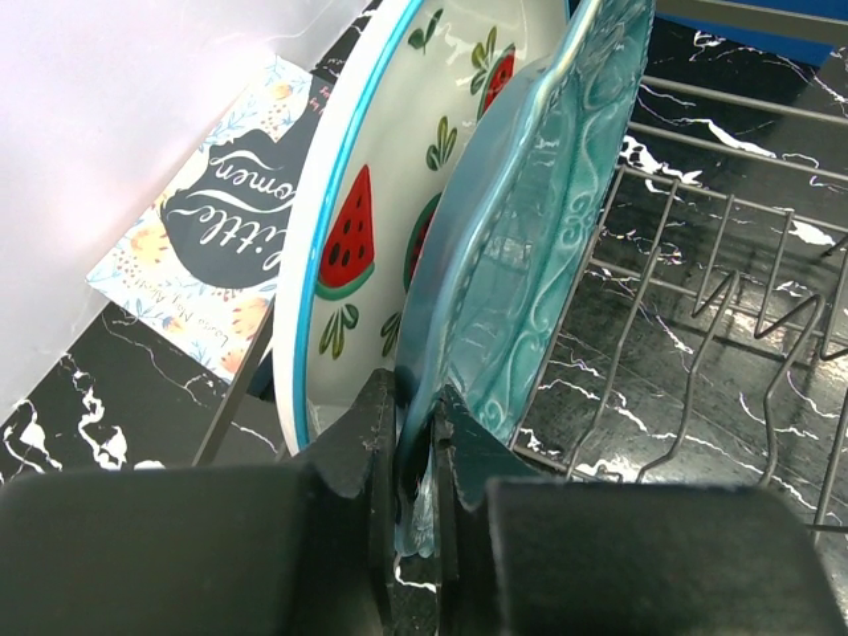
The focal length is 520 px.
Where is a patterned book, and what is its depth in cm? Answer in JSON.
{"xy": [192, 268], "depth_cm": 31.8}
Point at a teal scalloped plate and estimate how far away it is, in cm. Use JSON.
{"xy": [513, 224], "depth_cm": 19.2}
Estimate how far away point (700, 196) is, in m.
0.308
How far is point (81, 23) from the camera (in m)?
0.252
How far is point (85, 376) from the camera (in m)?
0.336
